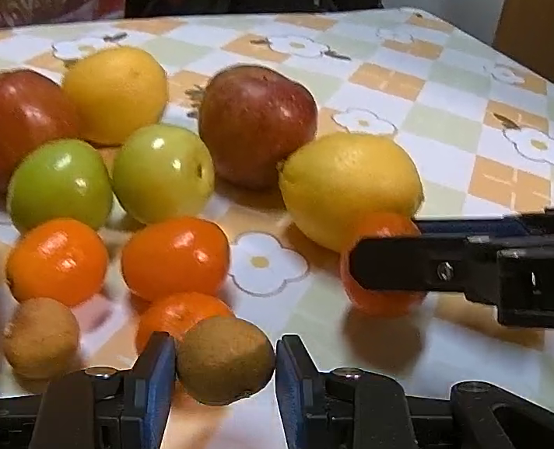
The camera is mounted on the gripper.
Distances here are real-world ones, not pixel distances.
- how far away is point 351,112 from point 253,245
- around 16.8cm
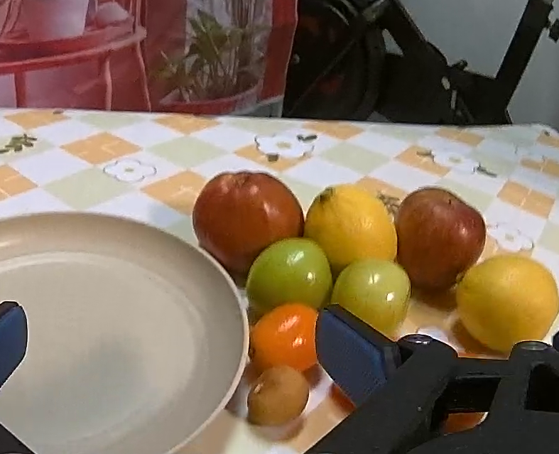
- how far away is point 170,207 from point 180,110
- around 85.8cm
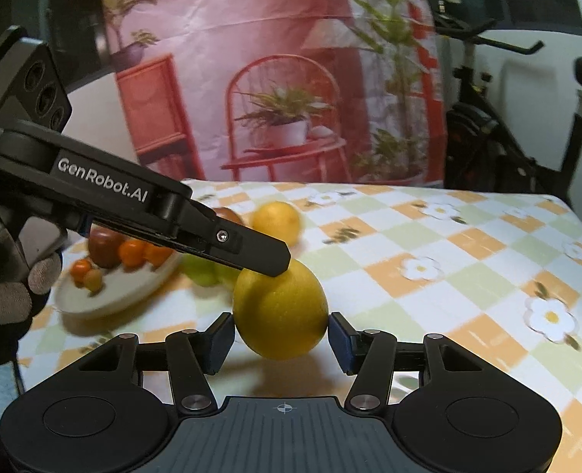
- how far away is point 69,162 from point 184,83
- around 90.5cm
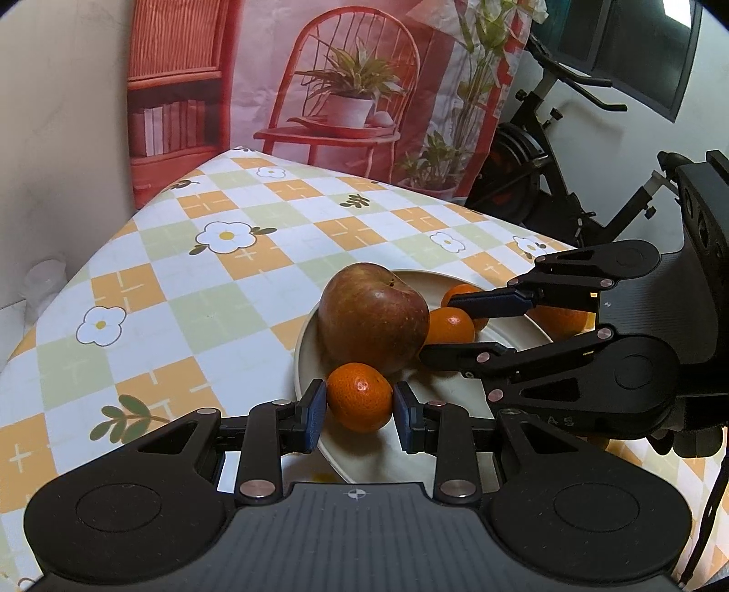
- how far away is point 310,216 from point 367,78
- around 61.7cm
